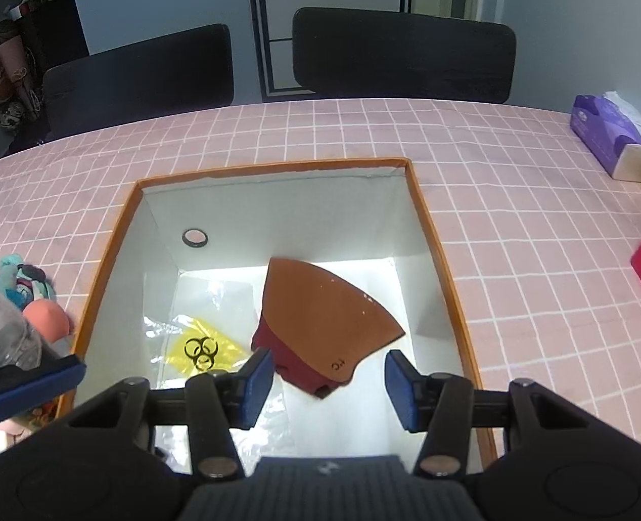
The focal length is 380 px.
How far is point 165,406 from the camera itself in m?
0.090

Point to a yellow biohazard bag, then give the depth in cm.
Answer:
(205, 346), 27.1 cm

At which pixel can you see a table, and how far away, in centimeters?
(513,169), 43.9 centimeters

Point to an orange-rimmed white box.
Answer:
[443,250]

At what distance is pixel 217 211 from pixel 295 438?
18.2cm

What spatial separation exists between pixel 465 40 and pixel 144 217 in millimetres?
590

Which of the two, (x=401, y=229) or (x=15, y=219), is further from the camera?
(x=15, y=219)

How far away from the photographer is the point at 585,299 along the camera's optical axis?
0.307 metres

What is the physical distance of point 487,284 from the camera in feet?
1.070

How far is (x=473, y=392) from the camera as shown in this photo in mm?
91

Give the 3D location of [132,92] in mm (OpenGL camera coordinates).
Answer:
(-338, 302, -574)

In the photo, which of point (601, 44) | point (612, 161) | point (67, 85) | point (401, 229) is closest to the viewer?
point (401, 229)

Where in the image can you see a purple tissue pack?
(609, 134)

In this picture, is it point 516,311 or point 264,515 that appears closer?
point 264,515

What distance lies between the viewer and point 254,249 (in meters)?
0.329

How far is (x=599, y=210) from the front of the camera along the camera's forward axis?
1.274ft

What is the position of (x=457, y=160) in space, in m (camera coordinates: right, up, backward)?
(0.174, 0.129, -0.451)

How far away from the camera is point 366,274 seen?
335 millimetres

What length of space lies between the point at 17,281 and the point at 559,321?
519 millimetres

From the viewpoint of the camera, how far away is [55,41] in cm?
205.7

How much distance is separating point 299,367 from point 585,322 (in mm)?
267
